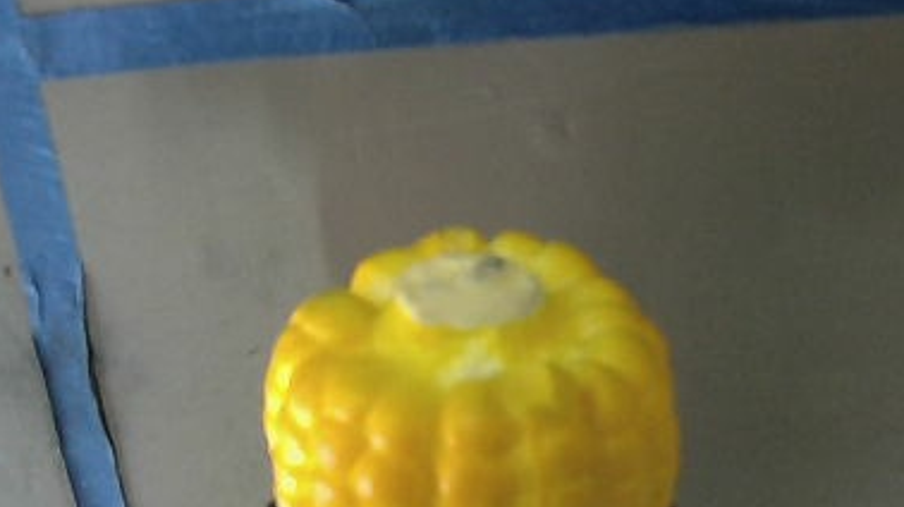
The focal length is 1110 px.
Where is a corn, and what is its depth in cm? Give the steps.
Location: (477, 448)
Opposite edges: (276, 481), (673, 481)
Apparent size = 673 − 276 = 397 px
Real size ≈ 4.7 cm
Depth = focal length × real size ÷ apparent size = 1110 × 4.7 ÷ 397 = 13.1 cm
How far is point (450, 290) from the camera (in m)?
0.132
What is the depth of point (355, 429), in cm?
12.4
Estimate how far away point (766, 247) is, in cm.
17.9
